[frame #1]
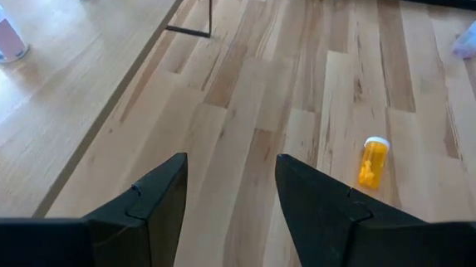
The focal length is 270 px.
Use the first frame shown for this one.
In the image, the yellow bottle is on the right.
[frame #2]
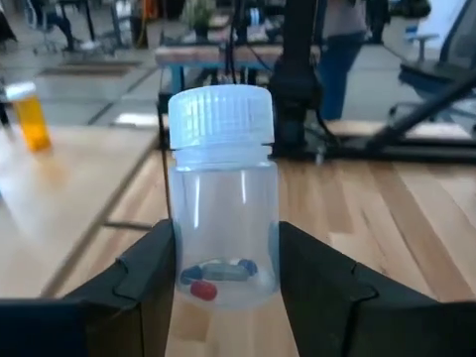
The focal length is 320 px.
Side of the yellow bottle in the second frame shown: left.
